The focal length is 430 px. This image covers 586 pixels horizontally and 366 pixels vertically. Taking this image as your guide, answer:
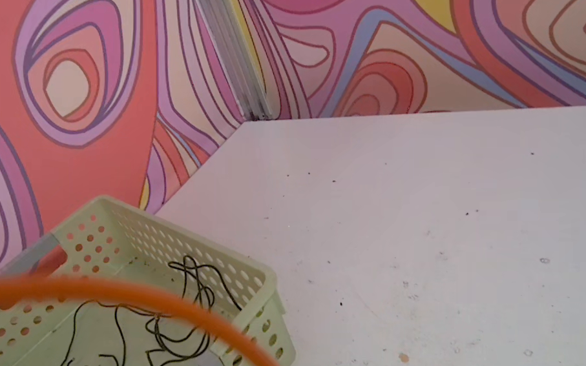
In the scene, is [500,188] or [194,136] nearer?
[500,188]

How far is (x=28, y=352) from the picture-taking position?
43.1 centimetres

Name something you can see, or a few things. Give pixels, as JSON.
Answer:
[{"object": "orange cable", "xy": [52, 292]}]

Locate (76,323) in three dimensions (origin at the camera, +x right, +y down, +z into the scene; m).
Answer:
(-0.231, 0.140, 0.443)

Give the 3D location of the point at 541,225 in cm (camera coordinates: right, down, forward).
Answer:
(19.8, 3.3, 35.6)

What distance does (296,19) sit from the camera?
2.115 ft

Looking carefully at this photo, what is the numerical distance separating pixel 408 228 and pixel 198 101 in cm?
41.8

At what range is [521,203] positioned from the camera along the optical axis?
0.38 meters

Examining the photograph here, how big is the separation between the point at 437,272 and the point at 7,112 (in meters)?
0.47

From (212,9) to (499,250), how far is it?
20.68 inches

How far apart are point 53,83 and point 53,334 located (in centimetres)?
27.2

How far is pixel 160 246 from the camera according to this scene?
42.1 centimetres

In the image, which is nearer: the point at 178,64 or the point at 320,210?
the point at 320,210

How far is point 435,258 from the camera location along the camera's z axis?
0.36m

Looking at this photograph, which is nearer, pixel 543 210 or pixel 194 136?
pixel 543 210

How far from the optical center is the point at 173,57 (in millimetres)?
648

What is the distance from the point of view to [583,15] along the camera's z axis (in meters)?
0.47

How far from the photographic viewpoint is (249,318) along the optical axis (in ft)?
0.86
